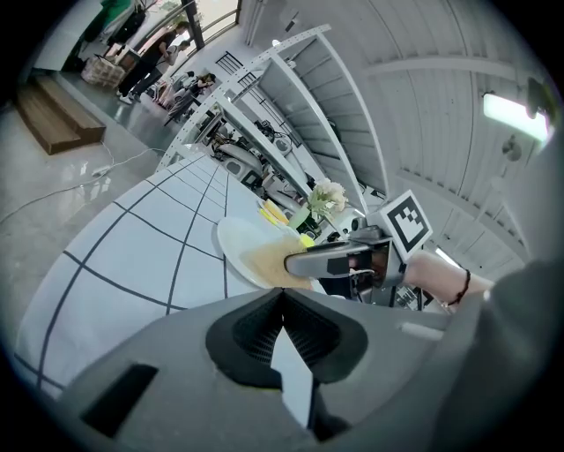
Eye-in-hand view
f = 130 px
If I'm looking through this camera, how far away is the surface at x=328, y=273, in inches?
6 inches from the camera.
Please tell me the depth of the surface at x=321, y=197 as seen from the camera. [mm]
Its depth is about 520 millimeters.
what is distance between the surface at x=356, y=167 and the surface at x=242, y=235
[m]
Looks like 1.99 meters.
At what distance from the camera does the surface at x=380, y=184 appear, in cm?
The camera is 146 centimeters from the surface at x=380, y=184.
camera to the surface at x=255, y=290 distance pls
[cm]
15 centimeters, roughly.
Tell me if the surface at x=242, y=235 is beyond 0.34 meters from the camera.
No
